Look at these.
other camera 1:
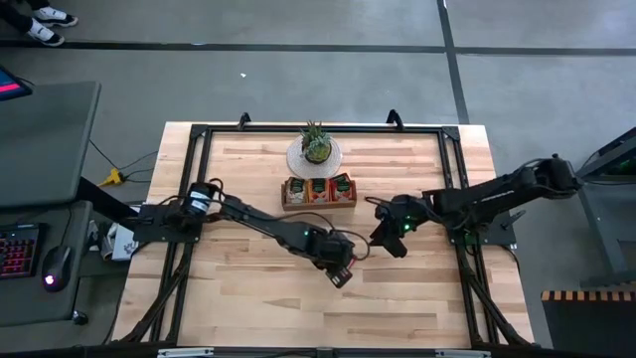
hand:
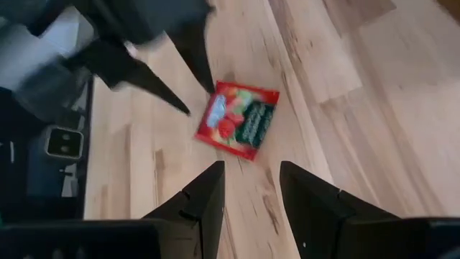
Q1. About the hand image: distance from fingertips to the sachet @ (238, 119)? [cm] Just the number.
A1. 11

